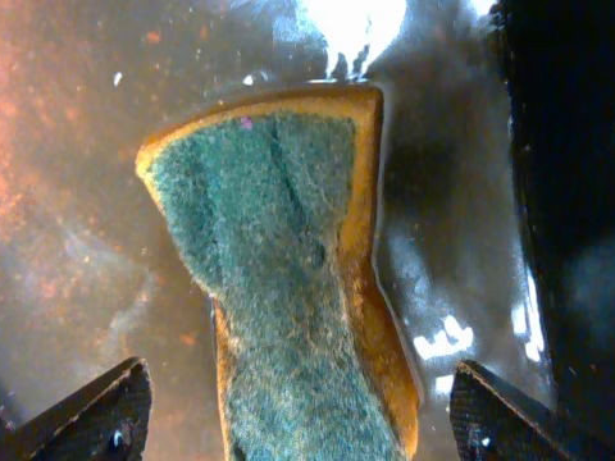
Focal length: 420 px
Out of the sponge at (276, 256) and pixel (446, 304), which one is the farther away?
Pixel (446, 304).
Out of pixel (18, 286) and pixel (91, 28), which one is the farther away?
Pixel (18, 286).
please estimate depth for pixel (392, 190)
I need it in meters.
0.105 m.
